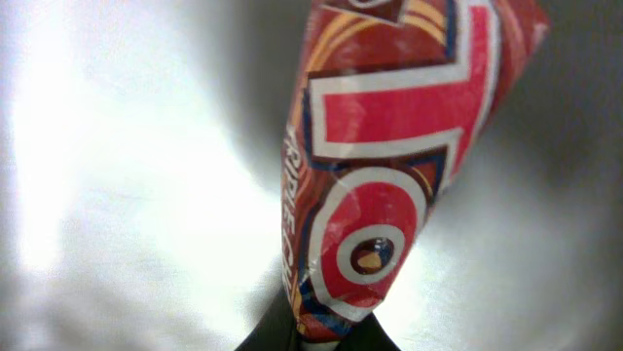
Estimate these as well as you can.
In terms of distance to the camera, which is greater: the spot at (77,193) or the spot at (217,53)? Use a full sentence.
Between the spot at (217,53) and the spot at (77,193), the one that lies farther from the camera is the spot at (77,193).
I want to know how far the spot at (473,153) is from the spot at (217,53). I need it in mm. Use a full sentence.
The direct distance between the spot at (473,153) and the spot at (217,53) works out to 83 millimeters.
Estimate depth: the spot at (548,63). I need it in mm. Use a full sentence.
Along the camera's viewing axis, the spot at (548,63) is 84 millimeters out.
